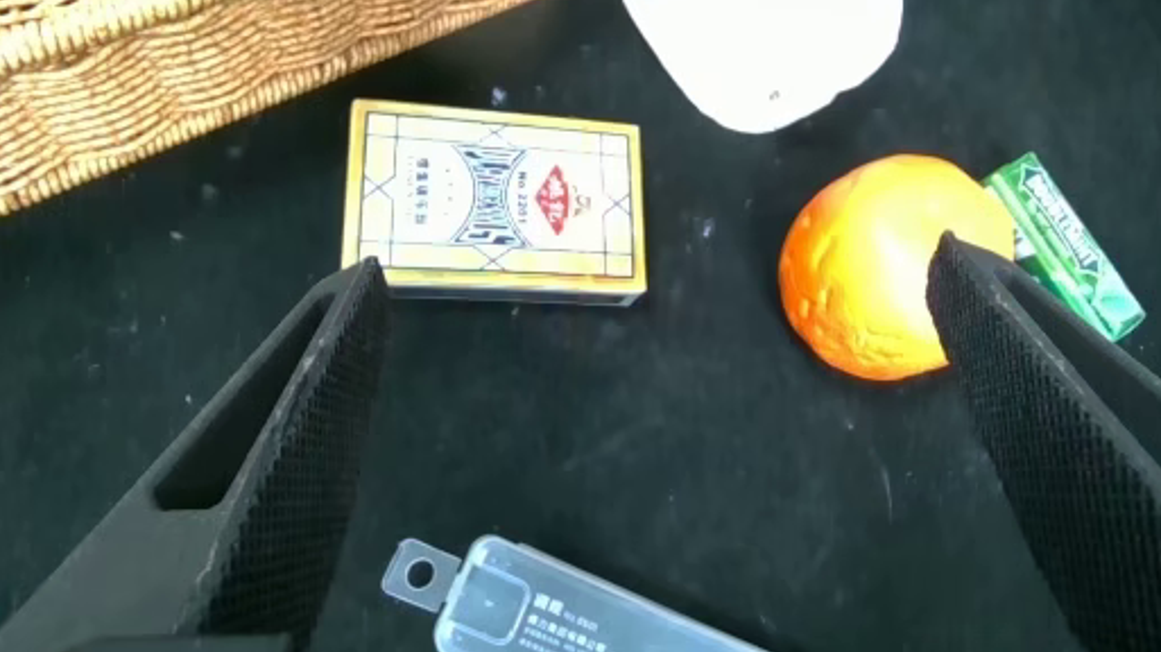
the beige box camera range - 236 millimetres
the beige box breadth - 62 millimetres
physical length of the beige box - 95 millimetres
